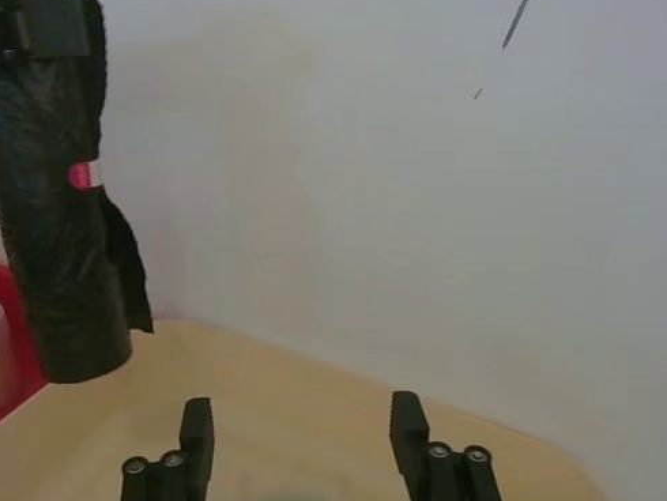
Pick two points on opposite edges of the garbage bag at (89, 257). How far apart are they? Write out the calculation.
Physical span ≈ 13.0 cm
Endpoints: (33, 61), (121, 364)
Span in the image = sqrt((121 - 33)^2 + (364 - 61)^2) = 316 px
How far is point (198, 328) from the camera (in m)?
0.42
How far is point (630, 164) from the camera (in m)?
0.25
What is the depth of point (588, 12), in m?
0.23
